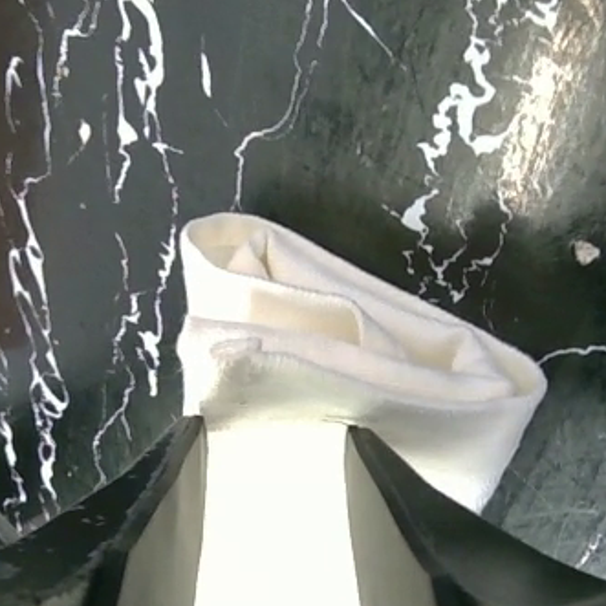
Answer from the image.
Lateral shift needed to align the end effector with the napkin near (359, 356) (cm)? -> right: 1.9 cm
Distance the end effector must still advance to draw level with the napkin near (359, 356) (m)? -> 0.011 m
